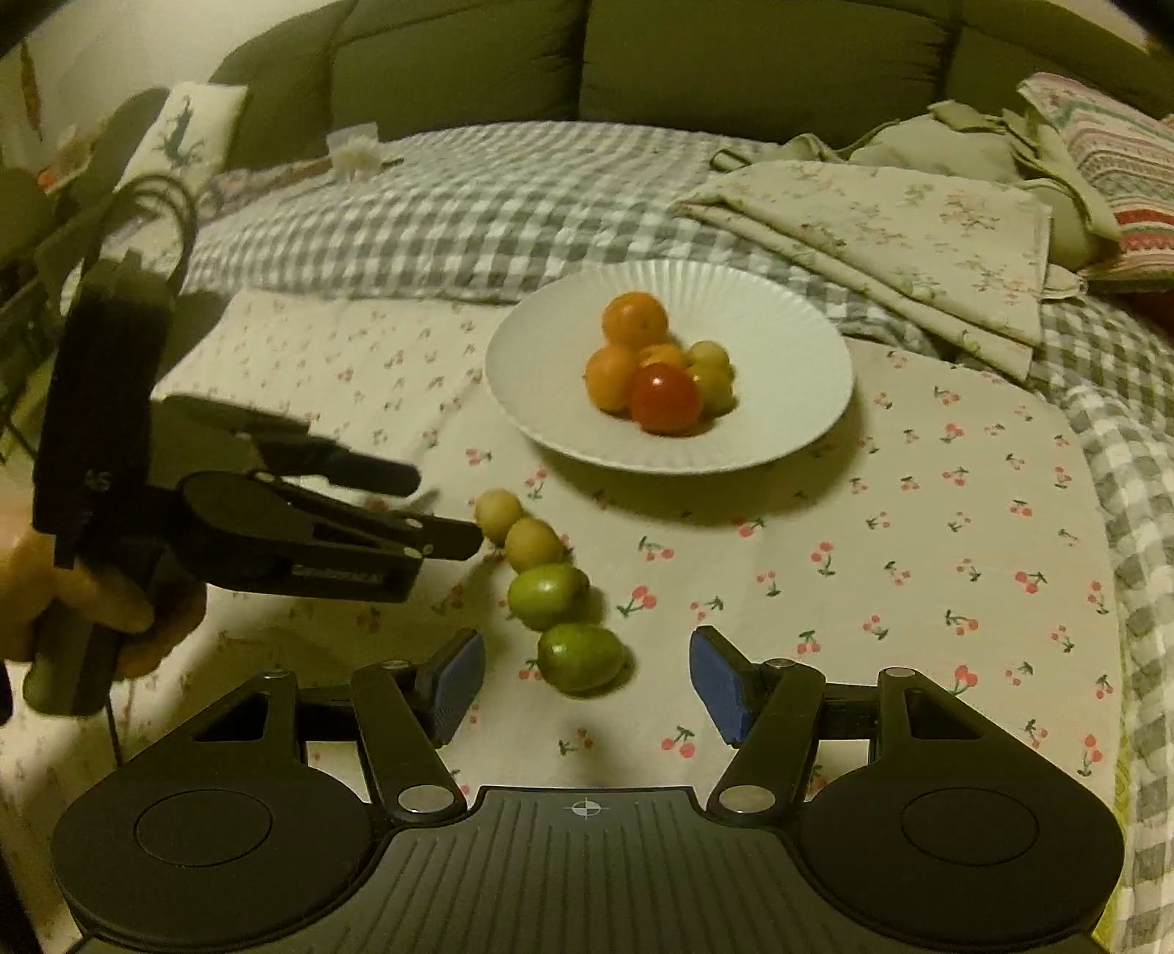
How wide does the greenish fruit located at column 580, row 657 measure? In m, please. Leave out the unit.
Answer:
0.035
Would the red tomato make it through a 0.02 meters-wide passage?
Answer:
no
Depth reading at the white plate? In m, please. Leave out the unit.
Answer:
0.293
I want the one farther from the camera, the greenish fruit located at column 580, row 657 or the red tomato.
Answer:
red tomato
